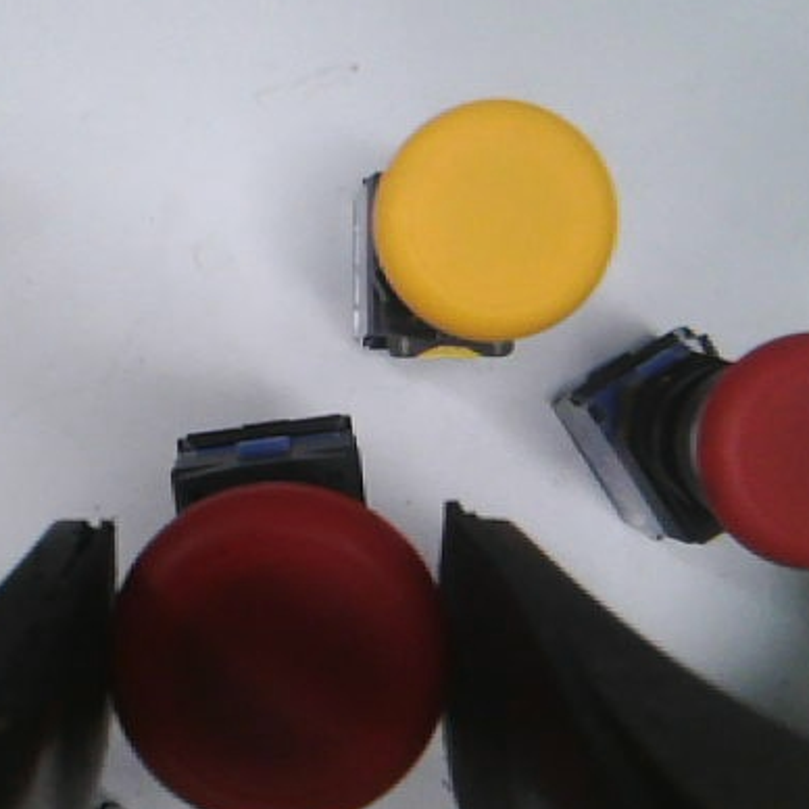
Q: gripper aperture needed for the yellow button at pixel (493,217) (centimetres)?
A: 3.8 centimetres
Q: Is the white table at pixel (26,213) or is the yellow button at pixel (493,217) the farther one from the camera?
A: the white table
